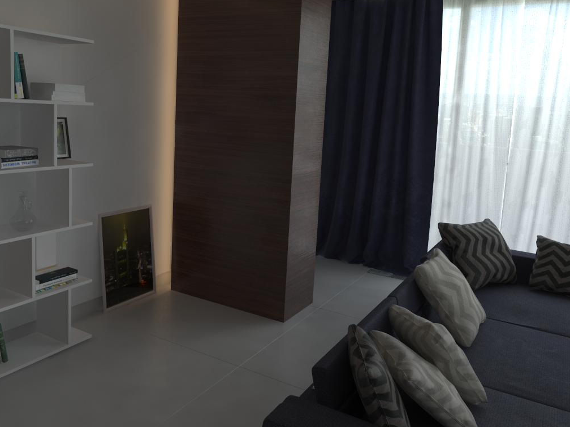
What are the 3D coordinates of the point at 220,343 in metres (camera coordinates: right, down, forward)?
(-0.41, 0.81, 3.22)

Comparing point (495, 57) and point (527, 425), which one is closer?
point (527, 425)

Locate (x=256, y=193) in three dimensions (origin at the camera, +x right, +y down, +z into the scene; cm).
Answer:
(-20, -14, 352)

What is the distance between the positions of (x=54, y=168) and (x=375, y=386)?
81.8 inches

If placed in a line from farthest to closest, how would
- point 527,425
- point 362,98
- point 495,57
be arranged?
1. point 362,98
2. point 495,57
3. point 527,425

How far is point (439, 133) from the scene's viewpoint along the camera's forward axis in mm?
4468

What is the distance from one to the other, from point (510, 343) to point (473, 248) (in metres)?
0.92

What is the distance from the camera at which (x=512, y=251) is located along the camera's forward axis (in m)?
3.81

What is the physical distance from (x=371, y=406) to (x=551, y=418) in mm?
937

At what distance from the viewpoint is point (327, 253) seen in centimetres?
510

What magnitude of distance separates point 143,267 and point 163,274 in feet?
0.99

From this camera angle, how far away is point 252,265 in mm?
3630

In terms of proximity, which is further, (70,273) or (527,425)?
(70,273)

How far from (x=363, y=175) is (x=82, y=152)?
259cm

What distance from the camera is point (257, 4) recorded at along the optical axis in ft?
10.8

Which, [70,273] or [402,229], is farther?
[402,229]

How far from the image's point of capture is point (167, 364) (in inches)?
116

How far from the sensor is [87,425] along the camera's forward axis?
238 cm

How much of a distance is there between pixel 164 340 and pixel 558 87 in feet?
11.7

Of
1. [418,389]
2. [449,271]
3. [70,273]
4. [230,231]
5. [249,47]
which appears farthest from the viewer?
[230,231]

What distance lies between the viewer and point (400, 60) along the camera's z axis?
4480mm

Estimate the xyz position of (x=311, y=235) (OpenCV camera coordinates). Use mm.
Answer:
(197, 164, 3762)

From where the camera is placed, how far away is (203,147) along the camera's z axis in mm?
3688
